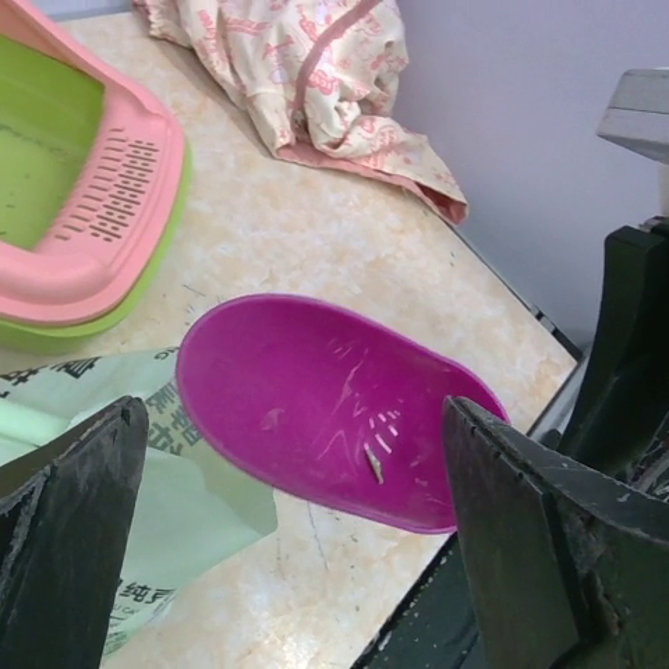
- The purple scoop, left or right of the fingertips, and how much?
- 0.3 inches right
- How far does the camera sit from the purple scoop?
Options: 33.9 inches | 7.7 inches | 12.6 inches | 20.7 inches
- 7.7 inches
